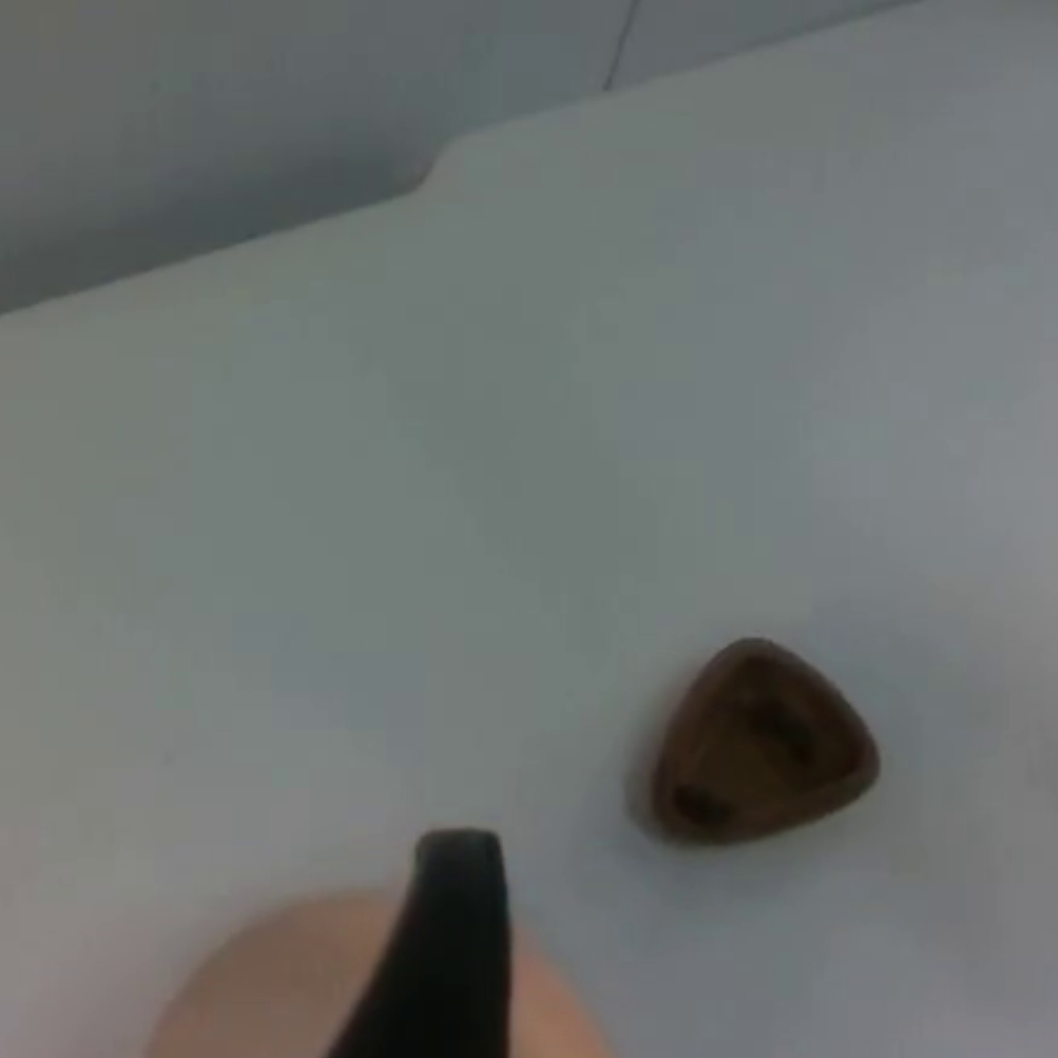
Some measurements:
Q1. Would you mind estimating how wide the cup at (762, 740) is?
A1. around 2.6 inches

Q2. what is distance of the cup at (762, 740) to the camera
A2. around 23.2 inches

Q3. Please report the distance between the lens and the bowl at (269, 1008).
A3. around 18.5 inches

